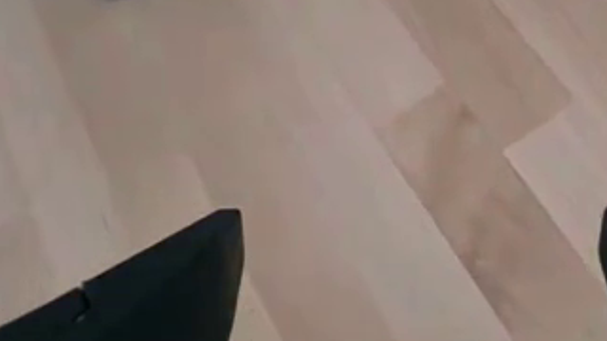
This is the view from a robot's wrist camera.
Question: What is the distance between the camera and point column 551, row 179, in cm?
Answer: 29.1 centimetres

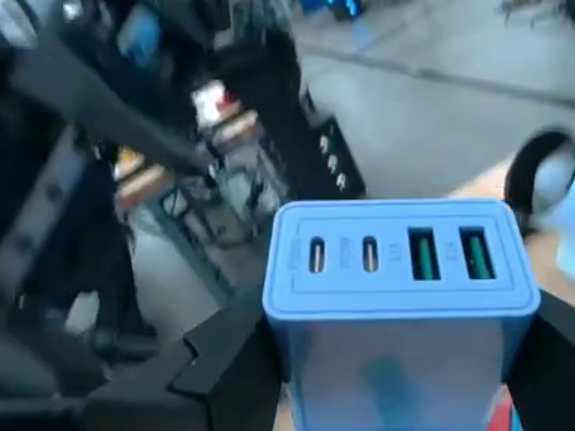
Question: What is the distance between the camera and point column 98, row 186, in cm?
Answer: 20.0 centimetres

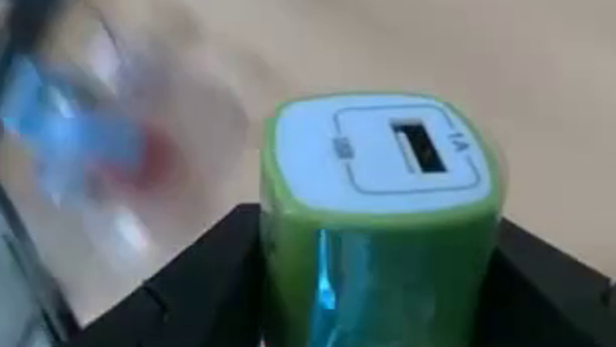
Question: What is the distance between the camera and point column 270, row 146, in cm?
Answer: 8.3 centimetres

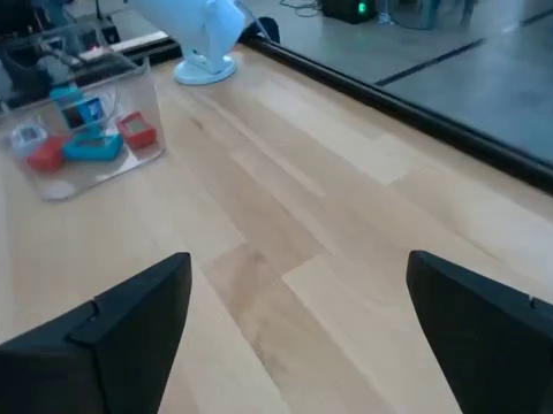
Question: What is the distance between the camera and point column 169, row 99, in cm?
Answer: 55.0 centimetres

